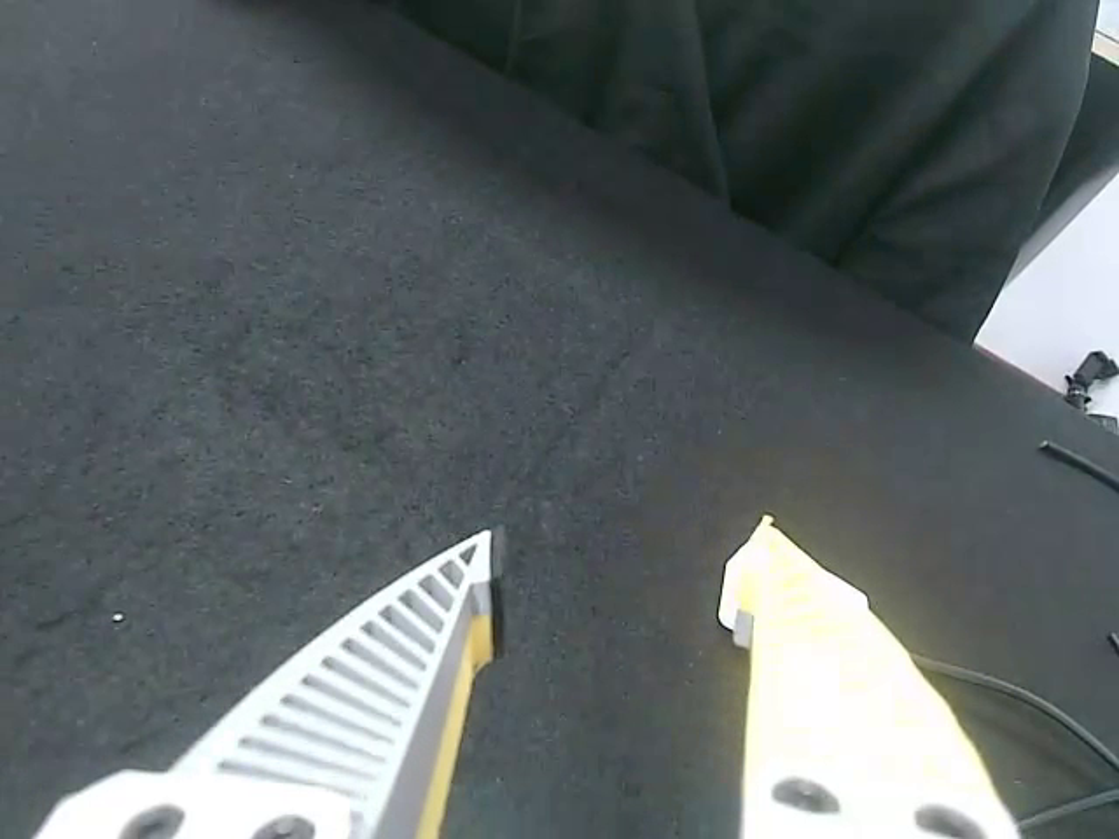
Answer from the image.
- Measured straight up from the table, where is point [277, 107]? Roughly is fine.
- Its height is 0 in.
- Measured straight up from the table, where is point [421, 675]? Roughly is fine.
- It's 5 in up.
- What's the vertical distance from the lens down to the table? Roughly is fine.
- It's 9 in up.
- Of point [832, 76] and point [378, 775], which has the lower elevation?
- It's point [832, 76].
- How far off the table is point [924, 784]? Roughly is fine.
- It's 6 in up.
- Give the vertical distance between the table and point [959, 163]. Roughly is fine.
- It's 3 in up.
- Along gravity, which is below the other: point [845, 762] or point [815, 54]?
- Point [815, 54] is lower.
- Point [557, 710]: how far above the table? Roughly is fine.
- It's 0 in up.
